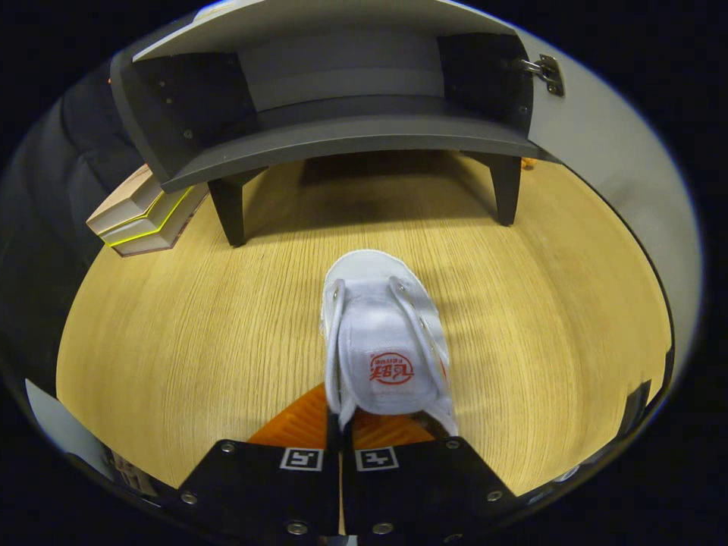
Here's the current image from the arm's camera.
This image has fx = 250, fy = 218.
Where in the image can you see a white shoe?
(x=384, y=334)
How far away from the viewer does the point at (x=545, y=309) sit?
17.6 cm or so.
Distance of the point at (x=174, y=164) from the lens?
Around 14.5 cm.
